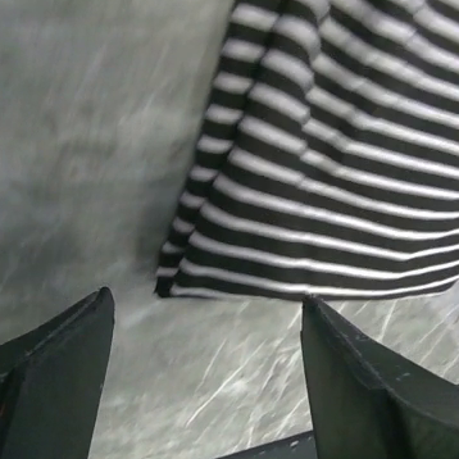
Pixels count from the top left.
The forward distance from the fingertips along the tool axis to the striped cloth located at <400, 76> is three inches.
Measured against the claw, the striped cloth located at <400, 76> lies right.
